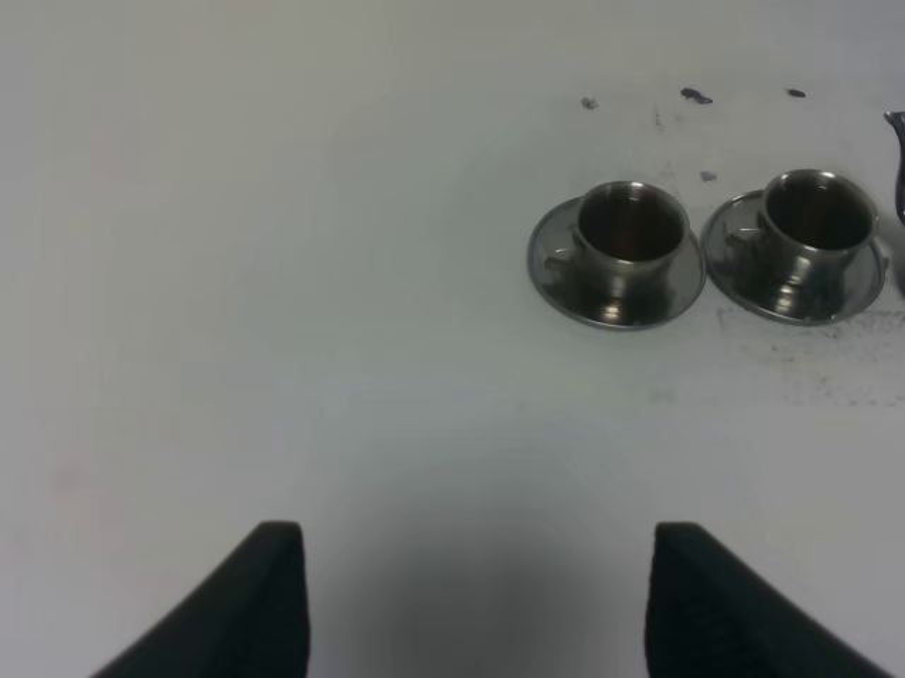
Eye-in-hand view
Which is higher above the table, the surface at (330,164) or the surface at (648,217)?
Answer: The surface at (648,217)
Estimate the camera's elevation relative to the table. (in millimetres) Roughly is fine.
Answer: 355 millimetres
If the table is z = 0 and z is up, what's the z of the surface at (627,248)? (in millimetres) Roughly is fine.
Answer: 18 millimetres
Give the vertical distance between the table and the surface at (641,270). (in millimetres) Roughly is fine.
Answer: 32 millimetres
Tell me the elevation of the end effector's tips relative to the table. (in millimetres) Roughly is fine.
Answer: 236 millimetres
